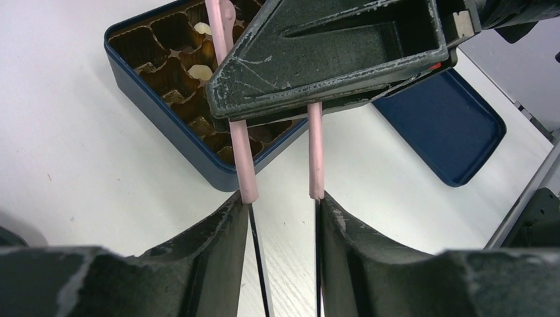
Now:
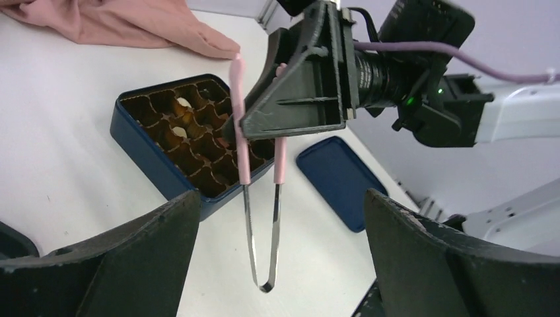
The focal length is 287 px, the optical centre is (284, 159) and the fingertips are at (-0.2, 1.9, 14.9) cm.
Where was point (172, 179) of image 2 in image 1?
[186, 140]
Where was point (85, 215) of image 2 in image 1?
[95, 194]
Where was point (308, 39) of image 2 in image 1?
out of view
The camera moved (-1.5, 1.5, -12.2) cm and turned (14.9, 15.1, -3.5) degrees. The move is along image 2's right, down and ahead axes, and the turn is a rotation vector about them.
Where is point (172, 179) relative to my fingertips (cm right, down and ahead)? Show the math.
Same point in image 1: (186, 140)
Lens distortion: small
Corrected for the turn = (186, 140) rotated by (-14.9, -15.1, 3.5) degrees = (87, 209)
Disparity in x = 87 − 172 = -85 px
Pixels from centre = 87 − 284 = -197 px
Depth = (focal length × move right − pixels from centre × move ahead) ÷ disparity = (287 × (-1.5) − (-197) × (-12.2)) ÷ (-85) = (-430.5 − 2403.4) ÷ (-85) = -2833.9 ÷ (-85) = 33.3 cm
Right of the camera ≈ -13.2 cm
Down from the camera ≈ 2.4 cm
Offset = (right, down, depth) − fingertips = (-13.2, 2.4, 33.3) − (-0.2, 1.9, 14.9) = (-13.0, 0.5, 18.4) cm
Would closing now pinch that exact spot? no
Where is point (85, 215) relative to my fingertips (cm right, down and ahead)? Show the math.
Same point in image 1: (95, 194)
Lens distortion: small
Corrected for the turn = (95, 194) rotated by (-14.9, -15.1, 3.5) degrees = (-68, 277)
Disparity in x = -68 − 85 = -153 px
Pixels from centre = -68 − 284 = -352 px
Depth = (focal length × move right − pixels from centre × move ahead) ÷ disparity = (287 × (-1.5) − (-352) × (-12.2)) ÷ (-153) = (-430.5 − 4294.4) ÷ (-153) = -4724.9 ÷ (-153) = 30.9 cm
Right of the camera ≈ -21.8 cm
Down from the camera ≈ 6.1 cm
Offset = (right, down, depth) − fingertips = (-21.8, 6.1, 30.9) − (-0.2, 1.9, 14.9) = (-21.6, 4.2, 16.0) cm
Would closing now pinch that exact spot? no
